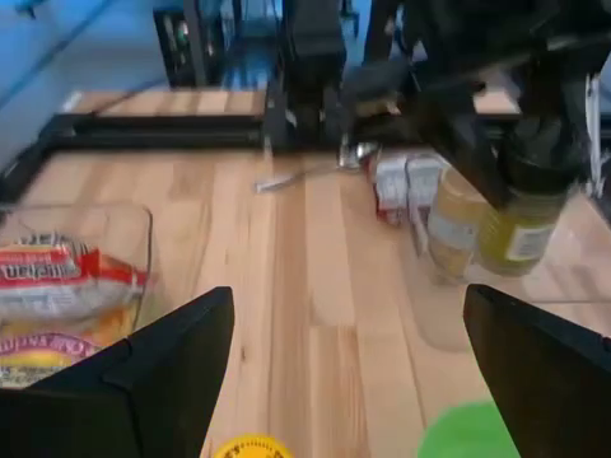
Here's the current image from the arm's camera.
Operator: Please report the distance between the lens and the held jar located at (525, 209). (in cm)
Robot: I'd estimate 23.9 centimeters.
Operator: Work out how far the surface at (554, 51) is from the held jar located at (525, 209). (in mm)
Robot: Straight line: 90 millimeters.
